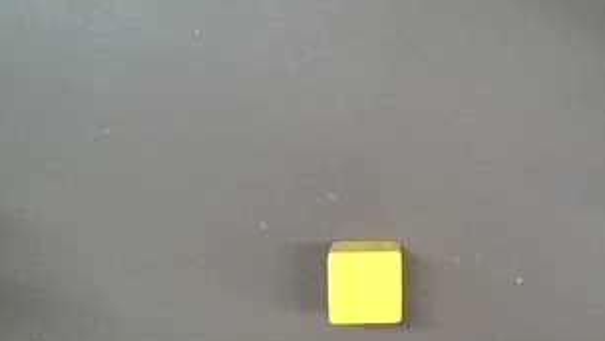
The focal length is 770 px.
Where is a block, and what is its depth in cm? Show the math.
Location: (363, 284)
Edge pixels: (365, 242), (365, 326)
Span in pixels = 326 - 242 = 84 px
True span ≈ 5.7 cm
Depth = focal length · true span / span in pixels = 770 · 5.7 / 84 = 52.2 cm
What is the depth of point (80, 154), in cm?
55.5
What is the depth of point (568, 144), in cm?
55.4
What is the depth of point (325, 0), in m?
0.54
